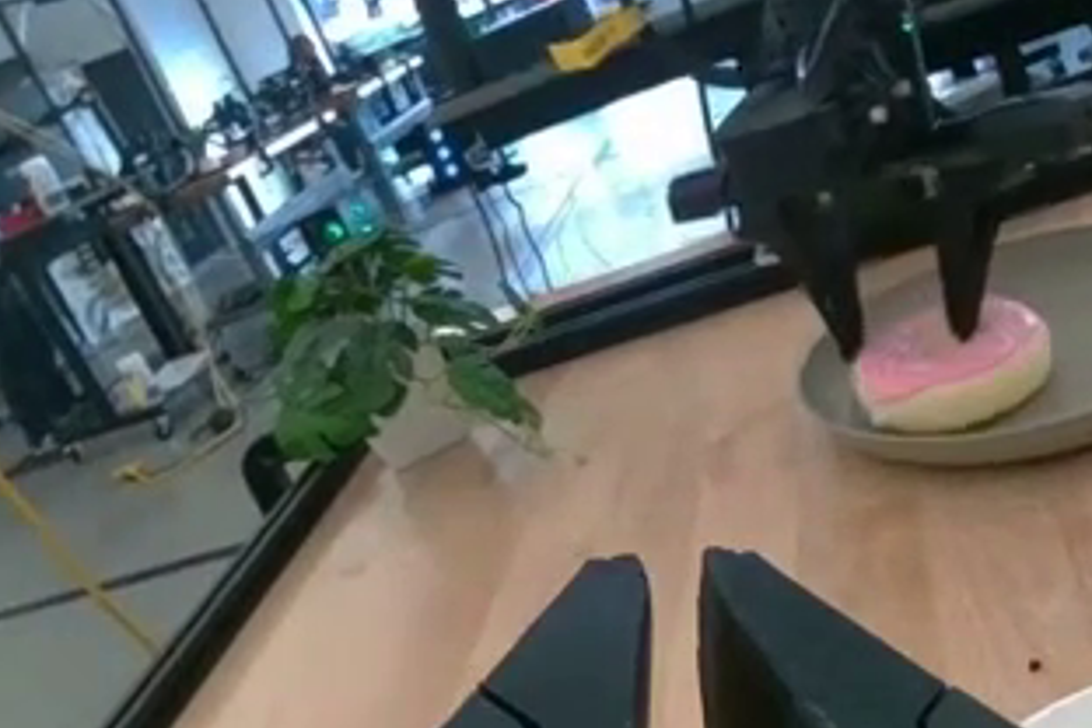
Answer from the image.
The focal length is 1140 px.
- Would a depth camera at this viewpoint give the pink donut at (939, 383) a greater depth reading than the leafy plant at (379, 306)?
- no
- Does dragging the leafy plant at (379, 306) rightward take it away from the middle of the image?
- no
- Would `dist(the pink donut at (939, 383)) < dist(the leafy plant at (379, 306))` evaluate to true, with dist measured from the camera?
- yes
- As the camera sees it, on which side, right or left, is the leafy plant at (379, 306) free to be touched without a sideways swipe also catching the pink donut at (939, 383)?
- left
